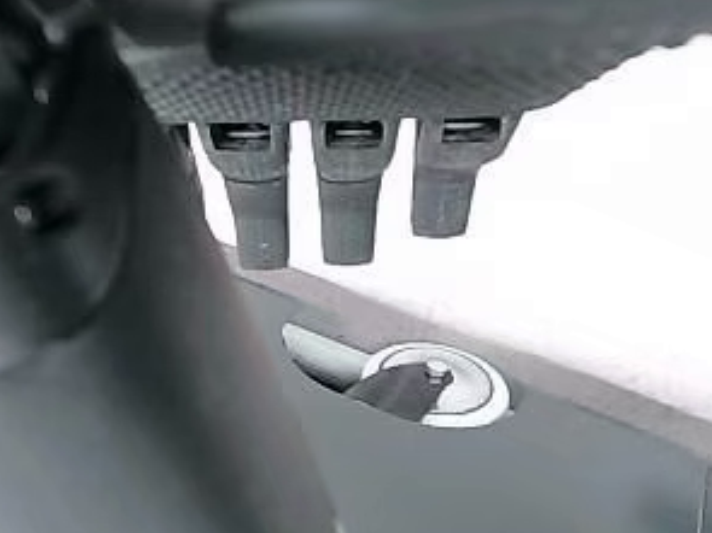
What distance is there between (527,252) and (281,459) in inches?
22.98

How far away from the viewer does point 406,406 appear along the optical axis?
2.109 ft

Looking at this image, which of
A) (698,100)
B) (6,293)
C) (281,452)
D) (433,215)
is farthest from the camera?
(698,100)

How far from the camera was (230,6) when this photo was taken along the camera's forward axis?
0.205 feet

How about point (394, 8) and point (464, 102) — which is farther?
point (464, 102)

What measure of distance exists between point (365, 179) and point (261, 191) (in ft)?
0.12

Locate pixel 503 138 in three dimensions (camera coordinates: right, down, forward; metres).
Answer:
(0.031, -0.027, 0.165)

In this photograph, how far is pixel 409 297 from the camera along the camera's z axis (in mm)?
702

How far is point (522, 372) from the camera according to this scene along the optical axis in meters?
0.69

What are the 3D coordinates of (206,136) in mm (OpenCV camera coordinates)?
(-28, -24, 135)

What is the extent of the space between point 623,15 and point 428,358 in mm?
651

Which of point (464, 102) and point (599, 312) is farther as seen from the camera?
point (599, 312)

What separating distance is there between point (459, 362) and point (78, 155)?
667mm

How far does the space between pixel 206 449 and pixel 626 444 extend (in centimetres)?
63.5

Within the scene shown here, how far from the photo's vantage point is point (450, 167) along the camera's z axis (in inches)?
7.32

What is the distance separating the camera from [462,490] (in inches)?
22.15

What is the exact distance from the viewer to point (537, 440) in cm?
62.9

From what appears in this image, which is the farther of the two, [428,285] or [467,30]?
[428,285]

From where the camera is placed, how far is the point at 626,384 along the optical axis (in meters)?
0.65

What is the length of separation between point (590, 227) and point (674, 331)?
108 millimetres

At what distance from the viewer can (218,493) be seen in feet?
0.23

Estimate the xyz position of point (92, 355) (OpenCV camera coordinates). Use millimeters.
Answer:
(-21, 7, 56)

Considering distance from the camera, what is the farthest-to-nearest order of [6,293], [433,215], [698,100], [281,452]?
1. [698,100]
2. [433,215]
3. [281,452]
4. [6,293]
